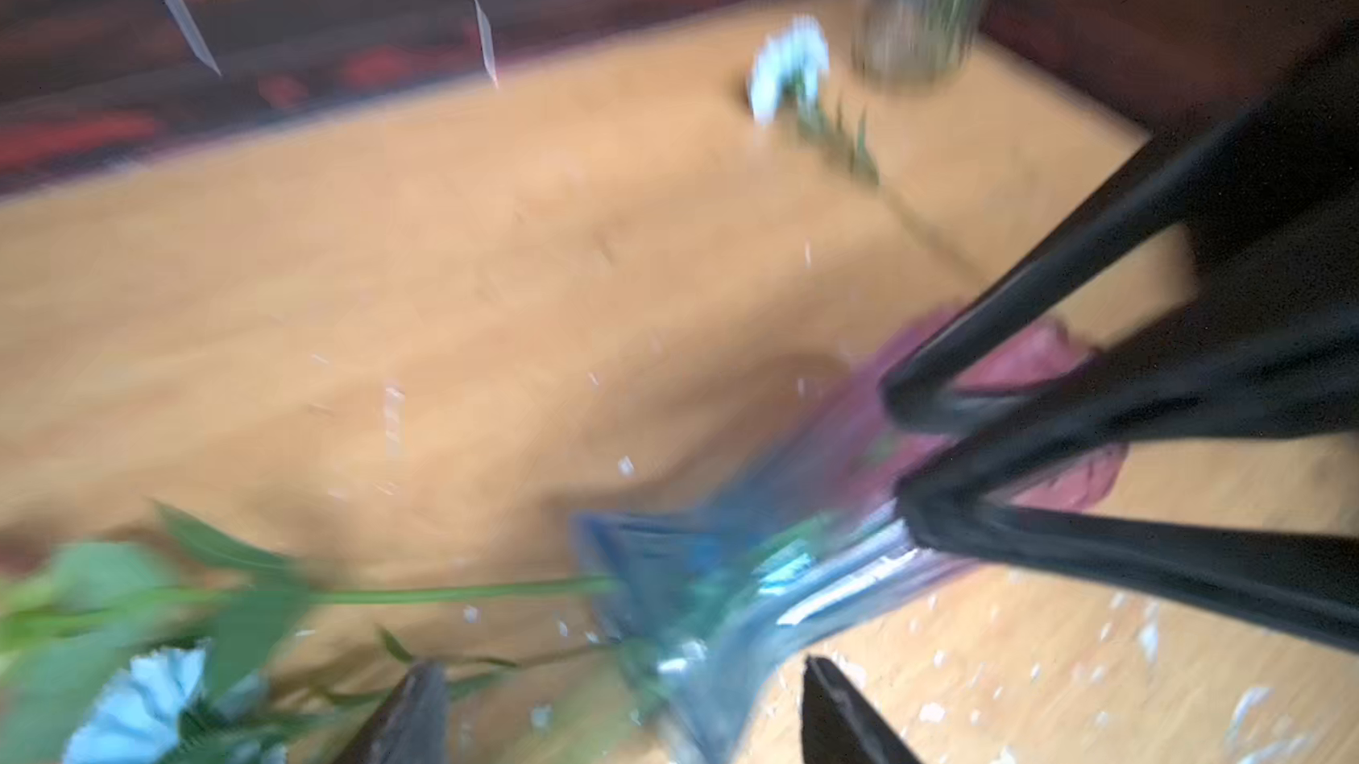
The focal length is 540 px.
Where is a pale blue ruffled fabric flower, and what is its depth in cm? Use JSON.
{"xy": [793, 55], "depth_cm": 45.3}
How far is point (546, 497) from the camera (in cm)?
28.3
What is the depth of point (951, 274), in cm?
38.3
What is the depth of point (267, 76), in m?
0.43
